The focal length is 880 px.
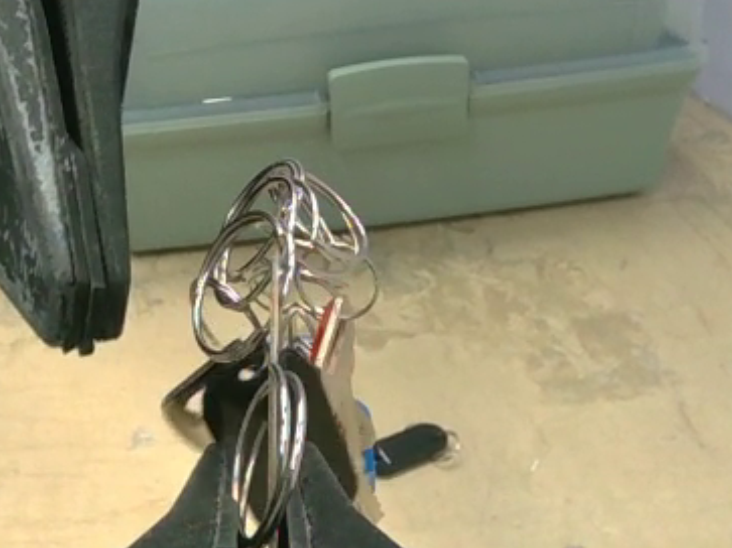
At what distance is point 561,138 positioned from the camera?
24.25 inches

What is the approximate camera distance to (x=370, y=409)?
500 mm

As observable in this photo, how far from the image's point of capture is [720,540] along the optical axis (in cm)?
43.1

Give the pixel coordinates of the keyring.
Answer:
(285, 268)

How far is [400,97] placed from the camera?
1.832 feet

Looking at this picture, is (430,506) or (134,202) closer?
(430,506)

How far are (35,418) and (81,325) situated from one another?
0.41 m

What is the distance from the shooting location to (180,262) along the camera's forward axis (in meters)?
0.62

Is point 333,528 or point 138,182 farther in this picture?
point 138,182

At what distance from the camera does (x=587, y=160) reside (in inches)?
25.05

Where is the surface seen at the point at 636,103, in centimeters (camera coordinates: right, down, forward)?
(18.0, -11.5, 61.0)

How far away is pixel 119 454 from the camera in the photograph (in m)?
0.47

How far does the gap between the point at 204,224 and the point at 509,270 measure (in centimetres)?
21.3

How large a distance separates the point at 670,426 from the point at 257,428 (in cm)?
41.3

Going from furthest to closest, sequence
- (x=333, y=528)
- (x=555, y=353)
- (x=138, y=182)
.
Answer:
1. (x=138, y=182)
2. (x=555, y=353)
3. (x=333, y=528)

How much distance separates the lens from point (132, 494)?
0.45m

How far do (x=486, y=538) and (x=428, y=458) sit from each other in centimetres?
5.6

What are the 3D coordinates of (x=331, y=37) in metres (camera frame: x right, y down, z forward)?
(-0.023, -0.148, 0.548)
